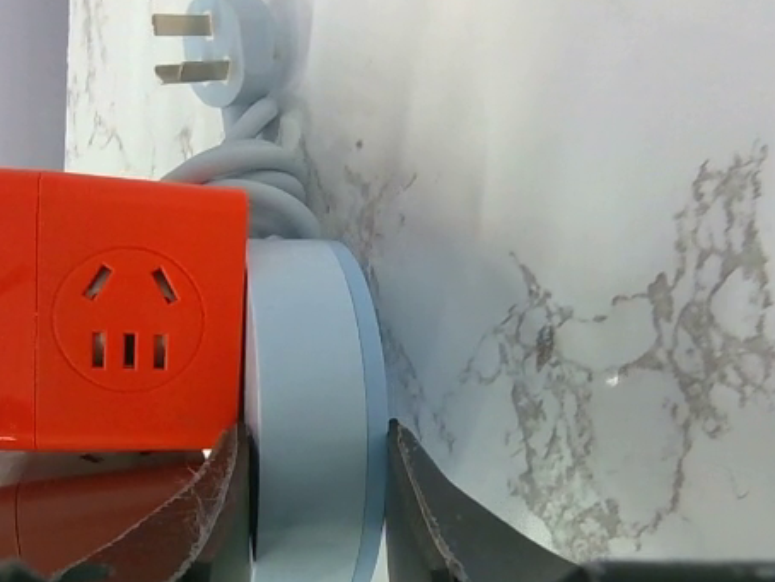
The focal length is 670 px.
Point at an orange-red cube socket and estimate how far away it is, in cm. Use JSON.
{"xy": [101, 282], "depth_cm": 13.7}
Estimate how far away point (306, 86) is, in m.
0.225
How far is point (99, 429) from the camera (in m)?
0.141
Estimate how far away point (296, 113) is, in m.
0.231
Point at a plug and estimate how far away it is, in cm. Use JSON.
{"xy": [226, 29], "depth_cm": 22.6}
